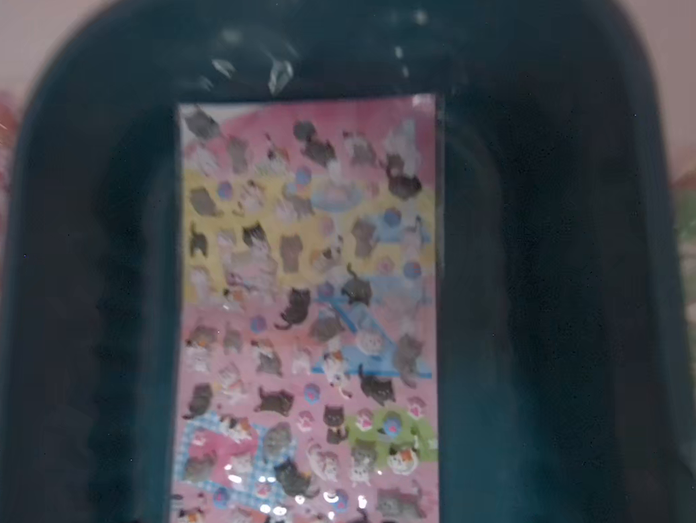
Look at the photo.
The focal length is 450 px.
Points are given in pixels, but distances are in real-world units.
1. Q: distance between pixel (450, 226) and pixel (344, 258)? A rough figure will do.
Around 39 mm.
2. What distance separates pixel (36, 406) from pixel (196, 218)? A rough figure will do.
Around 89 mm.
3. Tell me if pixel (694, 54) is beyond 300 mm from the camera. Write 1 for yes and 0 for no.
0
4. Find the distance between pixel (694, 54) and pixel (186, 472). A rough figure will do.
Around 226 mm.
